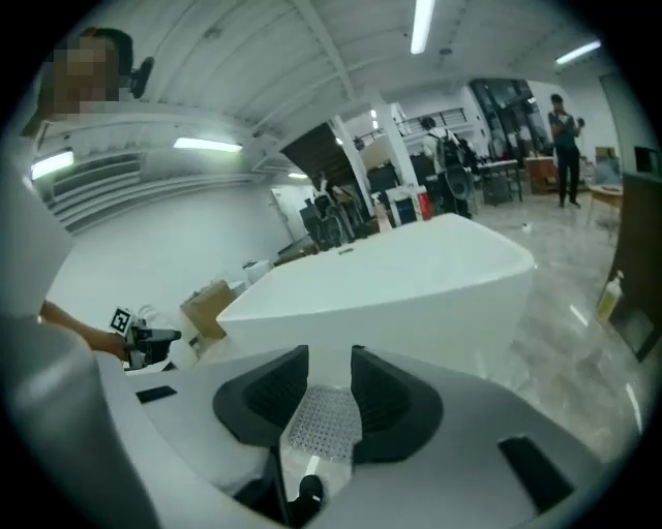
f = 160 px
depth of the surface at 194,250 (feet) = 7.8
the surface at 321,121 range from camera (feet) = 8.1
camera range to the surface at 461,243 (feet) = 1.7
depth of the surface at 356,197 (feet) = 10.9
